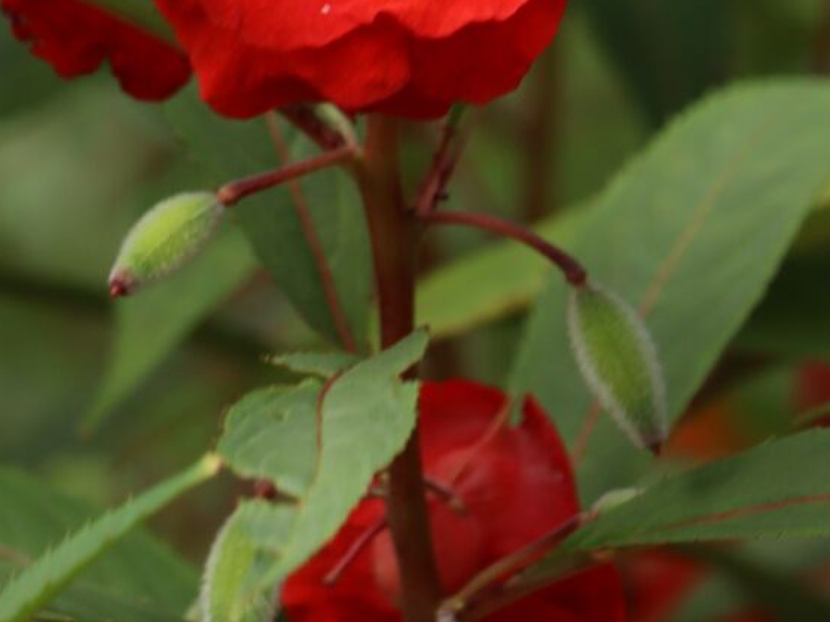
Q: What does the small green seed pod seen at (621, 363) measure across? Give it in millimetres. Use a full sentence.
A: The small green seed pod seen at (621, 363) has a width of 7 mm.
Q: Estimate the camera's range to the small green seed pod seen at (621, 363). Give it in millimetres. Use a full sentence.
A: From where the picture was taken, the small green seed pod seen at (621, 363) is about 341 mm away.
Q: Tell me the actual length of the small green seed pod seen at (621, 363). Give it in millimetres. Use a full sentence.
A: The length of the small green seed pod seen at (621, 363) is about 16 mm.
